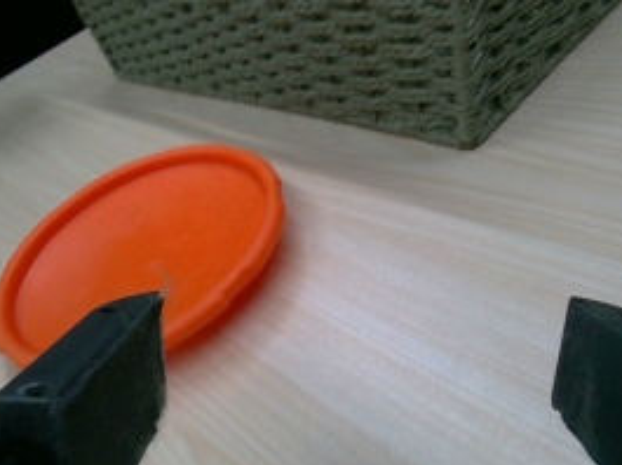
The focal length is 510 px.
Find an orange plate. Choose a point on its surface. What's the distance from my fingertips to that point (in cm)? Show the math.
Where the fingertips would meet: pixel (349, 311), depth ≈ 11.2 cm
Orange plate: pixel (170, 228), depth ≈ 26.9 cm
Forward = object depth − fingertip depth = 26.9 − 11.2 = 15.7 cm
Right of the fingertips ≈ -8.2 cm
Down from the fingertips ≈ -3.4 cm
Distance = √(forward² + right² + down²) = √(15.7² + (-8.2)² + (-3.4)²) = 18.0 cm
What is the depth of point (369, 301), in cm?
20.3
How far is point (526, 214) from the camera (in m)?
0.209
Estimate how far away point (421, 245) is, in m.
0.216
